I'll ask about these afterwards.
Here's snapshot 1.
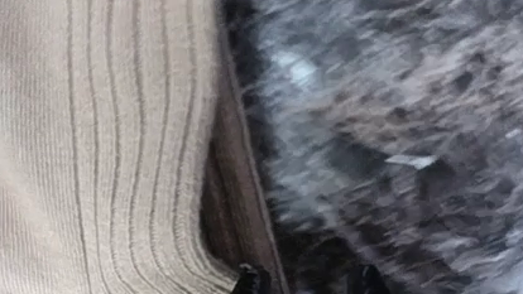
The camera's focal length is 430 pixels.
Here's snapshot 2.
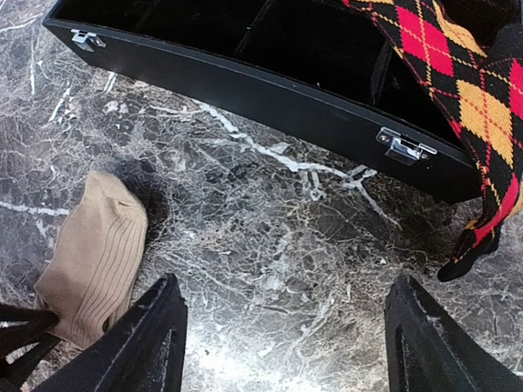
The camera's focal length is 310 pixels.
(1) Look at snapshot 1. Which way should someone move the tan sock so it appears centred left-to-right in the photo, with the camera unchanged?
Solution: right
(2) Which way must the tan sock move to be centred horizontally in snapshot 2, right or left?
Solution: right
